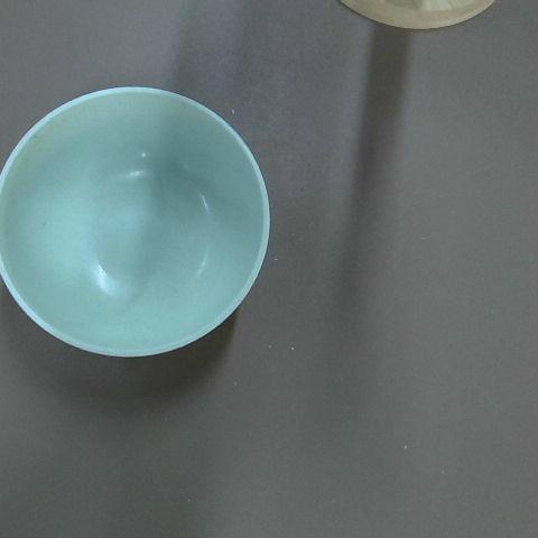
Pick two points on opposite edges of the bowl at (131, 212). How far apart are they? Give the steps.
Physical span ≈ 13.4 cm
Opposite edges: (130, 87), (130, 355)
Span in the image = 355 - 87 = 268 px
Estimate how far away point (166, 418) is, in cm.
29.0
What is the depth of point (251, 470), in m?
0.29
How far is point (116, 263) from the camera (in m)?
0.30
